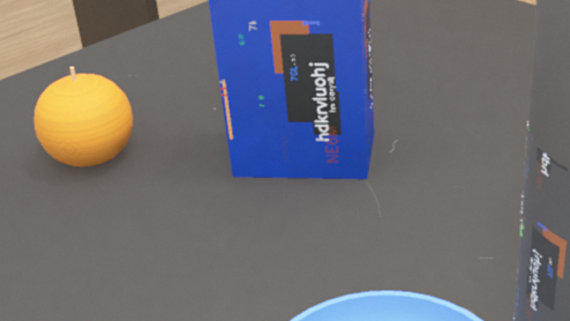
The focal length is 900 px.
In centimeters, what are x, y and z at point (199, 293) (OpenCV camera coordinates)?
(-5.0, 7.7, 52.5)

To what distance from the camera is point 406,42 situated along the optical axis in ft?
2.606

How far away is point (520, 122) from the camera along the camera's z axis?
25.96 inches

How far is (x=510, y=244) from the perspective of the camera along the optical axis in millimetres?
539

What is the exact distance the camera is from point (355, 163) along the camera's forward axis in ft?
1.988

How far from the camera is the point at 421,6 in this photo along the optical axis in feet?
2.821

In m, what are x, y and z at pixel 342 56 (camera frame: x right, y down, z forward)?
(0.036, -0.065, 0.566)

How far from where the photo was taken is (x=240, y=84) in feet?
1.930

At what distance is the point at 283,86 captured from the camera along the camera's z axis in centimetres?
58.4

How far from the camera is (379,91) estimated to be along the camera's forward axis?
2.359 ft

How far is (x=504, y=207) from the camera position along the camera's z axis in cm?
57.2

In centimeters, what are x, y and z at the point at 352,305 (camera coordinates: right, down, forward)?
(3.4, 7.3, 45.6)
